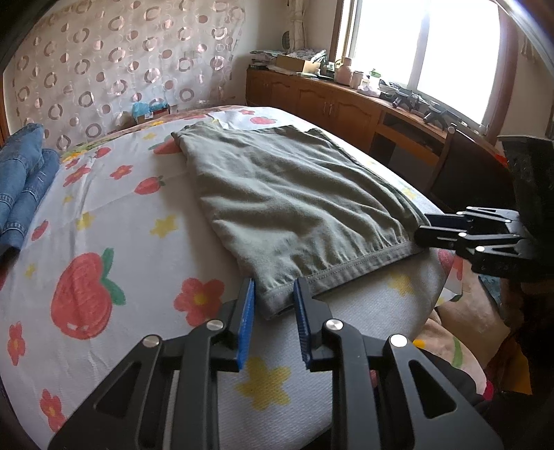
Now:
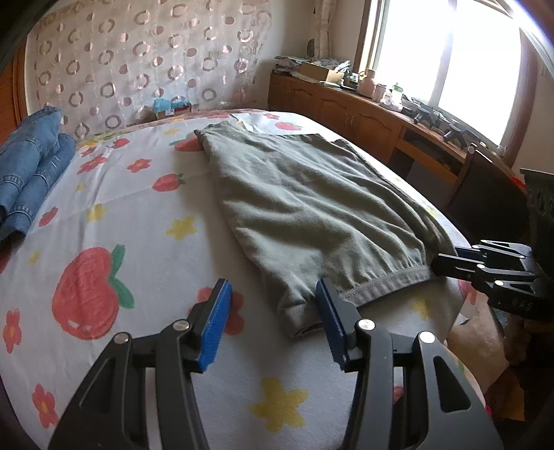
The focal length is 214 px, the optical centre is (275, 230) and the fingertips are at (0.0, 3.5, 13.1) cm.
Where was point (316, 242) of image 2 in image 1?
[289, 227]
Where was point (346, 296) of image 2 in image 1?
[320, 277]
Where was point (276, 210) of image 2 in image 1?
[249, 201]
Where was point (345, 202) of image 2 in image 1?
[317, 188]
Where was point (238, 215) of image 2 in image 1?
[215, 209]
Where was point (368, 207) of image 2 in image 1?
[340, 191]
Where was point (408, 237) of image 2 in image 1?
[383, 217]
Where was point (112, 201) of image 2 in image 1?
[98, 208]
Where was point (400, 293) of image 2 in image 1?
[373, 273]
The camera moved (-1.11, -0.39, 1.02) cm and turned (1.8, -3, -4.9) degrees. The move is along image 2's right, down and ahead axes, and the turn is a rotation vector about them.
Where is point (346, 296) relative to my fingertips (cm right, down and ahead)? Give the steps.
In image 1: (320, 277)
Lens distortion: too large to triangulate
Depth ≈ 12.1 cm
Right of the camera ≈ 4.4 cm
Down from the camera ≈ 4.0 cm
From the fingertips = (right, down, depth) − fingertips = (4.4, 4.0, 12.1) − (0.0, 3.5, 13.1) = (4.4, 0.5, -1.0) cm
If I closed now, would that point be between the fingertips? maybe
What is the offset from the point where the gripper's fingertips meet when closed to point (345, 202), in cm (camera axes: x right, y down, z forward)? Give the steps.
In image 1: (317, 188)
Lens distortion: too large to triangulate
Depth ≈ 19.3 cm
Right of the camera ≈ 6.6 cm
Down from the camera ≈ -2.6 cm
From the fingertips = (right, down, depth) − fingertips = (6.6, -2.6, 19.3) − (0.0, 3.5, 13.1) = (6.6, -6.1, 6.2) cm
If I closed now, would that point be between the fingertips? no
